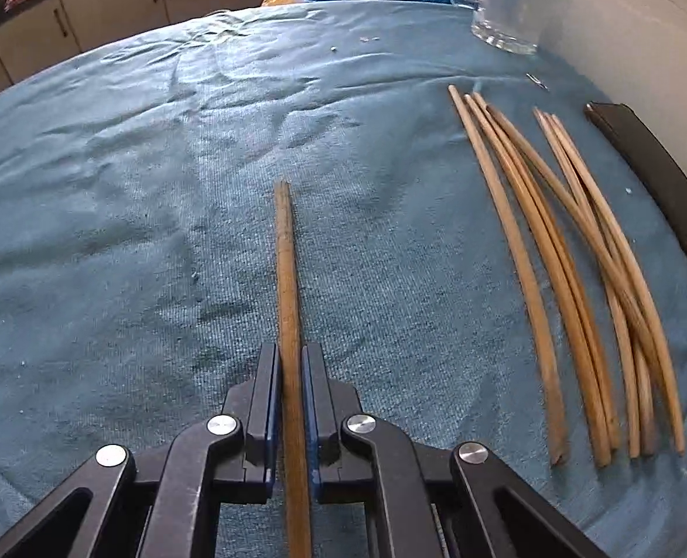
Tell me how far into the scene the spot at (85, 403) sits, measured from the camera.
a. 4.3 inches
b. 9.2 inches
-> a
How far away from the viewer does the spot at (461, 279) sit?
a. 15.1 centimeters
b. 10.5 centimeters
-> a
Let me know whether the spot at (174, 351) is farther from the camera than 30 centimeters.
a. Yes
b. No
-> b
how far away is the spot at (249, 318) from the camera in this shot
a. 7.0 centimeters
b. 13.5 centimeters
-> b
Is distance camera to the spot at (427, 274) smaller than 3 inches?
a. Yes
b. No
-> b
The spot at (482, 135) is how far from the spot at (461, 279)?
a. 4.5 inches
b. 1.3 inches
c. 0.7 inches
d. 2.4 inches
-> a
